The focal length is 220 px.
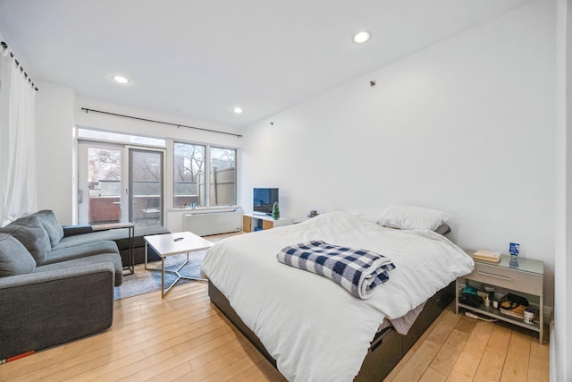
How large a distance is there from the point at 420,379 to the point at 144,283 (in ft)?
9.41

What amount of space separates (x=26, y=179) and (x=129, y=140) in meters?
1.99

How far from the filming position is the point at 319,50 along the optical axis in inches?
100

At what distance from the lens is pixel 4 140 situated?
2045mm

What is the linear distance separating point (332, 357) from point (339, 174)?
9.19ft

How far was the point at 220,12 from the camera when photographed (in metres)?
1.99

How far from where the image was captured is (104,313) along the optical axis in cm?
173

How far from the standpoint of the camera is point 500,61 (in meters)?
2.08

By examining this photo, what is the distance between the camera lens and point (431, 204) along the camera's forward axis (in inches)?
98.9

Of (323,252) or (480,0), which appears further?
(480,0)

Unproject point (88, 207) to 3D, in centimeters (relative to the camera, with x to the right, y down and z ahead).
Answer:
(-368, 30, 402)

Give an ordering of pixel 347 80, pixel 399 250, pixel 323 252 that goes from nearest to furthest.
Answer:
pixel 323 252 → pixel 399 250 → pixel 347 80

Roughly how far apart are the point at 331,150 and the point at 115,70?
10.8 feet

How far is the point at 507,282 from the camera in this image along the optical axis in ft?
5.77

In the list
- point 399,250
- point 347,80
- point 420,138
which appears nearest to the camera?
point 399,250

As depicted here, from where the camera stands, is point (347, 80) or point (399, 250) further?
point (347, 80)

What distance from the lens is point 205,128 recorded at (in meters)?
5.17

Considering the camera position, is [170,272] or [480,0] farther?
[170,272]

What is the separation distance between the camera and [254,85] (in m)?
3.44

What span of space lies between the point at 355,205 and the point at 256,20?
2563 mm

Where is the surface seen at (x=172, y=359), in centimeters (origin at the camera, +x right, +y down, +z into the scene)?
(-78, 116, 149)

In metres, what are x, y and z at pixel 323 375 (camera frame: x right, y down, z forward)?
(0.16, 0.79, 0.92)

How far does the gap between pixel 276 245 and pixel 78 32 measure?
9.71 ft
